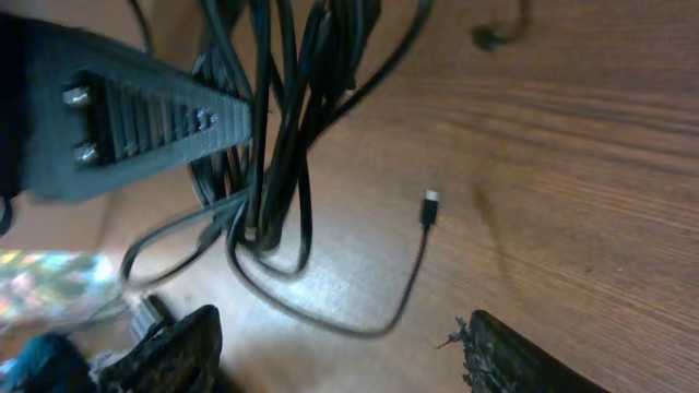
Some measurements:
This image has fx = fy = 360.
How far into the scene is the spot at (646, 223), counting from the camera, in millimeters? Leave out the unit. 176
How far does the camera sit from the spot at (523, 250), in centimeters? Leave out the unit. 21.2
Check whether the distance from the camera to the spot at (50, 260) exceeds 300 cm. no
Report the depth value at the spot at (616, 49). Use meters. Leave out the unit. 0.193
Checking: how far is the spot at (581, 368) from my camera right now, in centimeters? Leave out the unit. 18.6
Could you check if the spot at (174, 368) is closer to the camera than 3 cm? no
